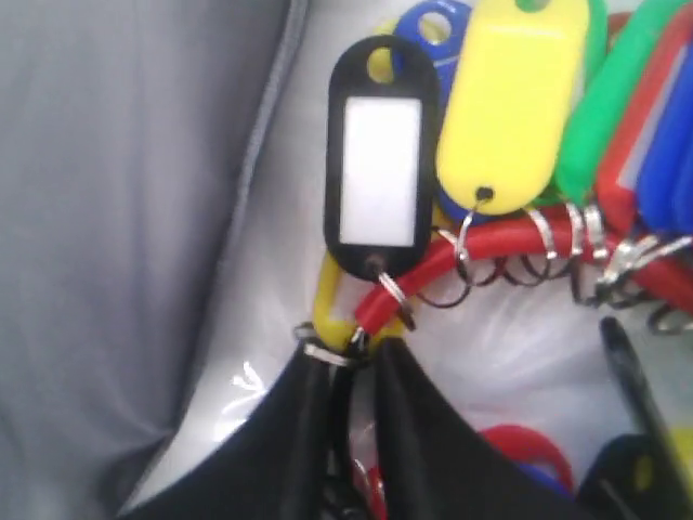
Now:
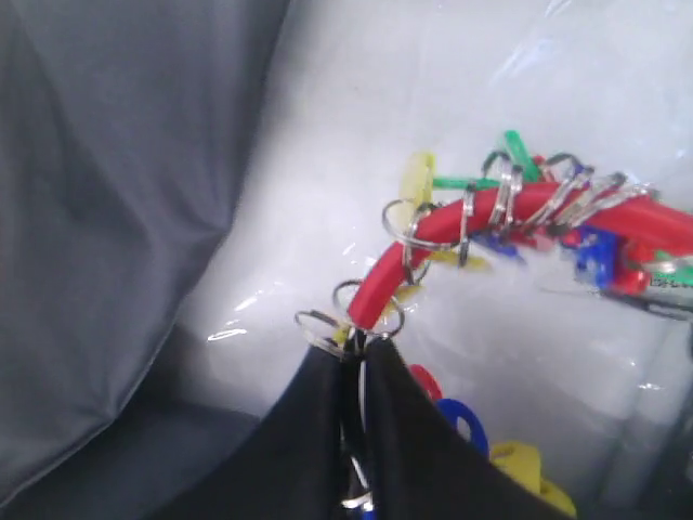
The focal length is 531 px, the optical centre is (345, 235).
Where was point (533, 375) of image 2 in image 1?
out of view
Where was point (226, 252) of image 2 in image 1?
[191, 427]
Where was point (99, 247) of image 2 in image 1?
out of view
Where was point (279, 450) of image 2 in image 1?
on the gripper
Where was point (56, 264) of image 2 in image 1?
out of view
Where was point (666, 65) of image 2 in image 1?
out of view
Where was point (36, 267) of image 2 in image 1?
out of view
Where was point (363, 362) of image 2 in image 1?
on the gripper
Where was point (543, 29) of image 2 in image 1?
out of view
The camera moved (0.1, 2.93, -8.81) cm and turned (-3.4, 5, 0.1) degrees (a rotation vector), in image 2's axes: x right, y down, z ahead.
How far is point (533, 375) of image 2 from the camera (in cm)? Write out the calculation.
In image 1: out of view, so can't triangulate
Depth ≈ 18.8 cm
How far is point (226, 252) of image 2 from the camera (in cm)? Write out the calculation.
In image 1: (191, 427)
Lens distortion: small
With the camera's turn undone = (191, 427) rotated by (3.4, -5, -0.1) degrees = (143, 397)
Parallax in y = 397 - 252 = 145 px
Pixels from centre = 397 - 235 = 162 px
Depth = (focal length * move down - pixels from centre * move ahead) / parallax = (531 * 2.93 - 162 * (-8.81)) / 145 = (1555.83 - (-1427.22)) / 145 = 2983.05 / 145 = 20.6 cm
